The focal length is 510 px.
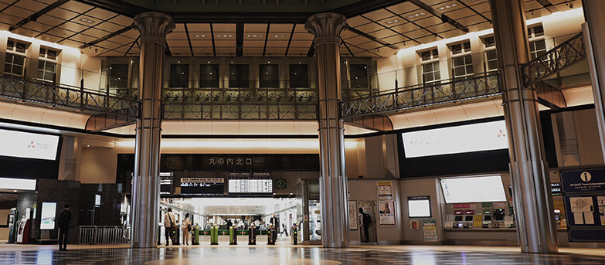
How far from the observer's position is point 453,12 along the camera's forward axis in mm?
22326

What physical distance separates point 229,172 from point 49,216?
32.0ft

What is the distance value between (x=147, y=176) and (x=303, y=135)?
1127 centimetres

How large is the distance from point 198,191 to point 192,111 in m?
5.31

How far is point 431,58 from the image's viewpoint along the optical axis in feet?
88.4

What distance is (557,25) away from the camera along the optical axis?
23.8 metres

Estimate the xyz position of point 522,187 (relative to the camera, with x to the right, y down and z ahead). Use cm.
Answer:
(646, 163, 1628)

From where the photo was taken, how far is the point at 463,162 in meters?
25.3

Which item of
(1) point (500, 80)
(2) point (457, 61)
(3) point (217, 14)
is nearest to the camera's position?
(1) point (500, 80)

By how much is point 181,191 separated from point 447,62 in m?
15.3

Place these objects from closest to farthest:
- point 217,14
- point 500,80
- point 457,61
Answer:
point 500,80
point 217,14
point 457,61

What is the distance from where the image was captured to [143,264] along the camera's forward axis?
1063 cm

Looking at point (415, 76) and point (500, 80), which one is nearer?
point (500, 80)

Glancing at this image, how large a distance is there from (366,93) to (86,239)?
49.2 ft

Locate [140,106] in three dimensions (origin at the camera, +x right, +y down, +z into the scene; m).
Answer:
(-6.44, -1.03, 19.49)

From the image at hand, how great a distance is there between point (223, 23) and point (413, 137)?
37.7 ft

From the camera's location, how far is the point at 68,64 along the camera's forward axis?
81.8 ft

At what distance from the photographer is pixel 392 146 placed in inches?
1088

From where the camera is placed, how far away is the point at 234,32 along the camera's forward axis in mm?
23475

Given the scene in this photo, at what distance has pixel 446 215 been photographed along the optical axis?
25864 mm

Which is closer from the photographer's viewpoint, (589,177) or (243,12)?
(589,177)

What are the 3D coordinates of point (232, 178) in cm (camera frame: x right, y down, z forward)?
(-403, 259, 2846)

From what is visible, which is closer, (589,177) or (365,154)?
(589,177)
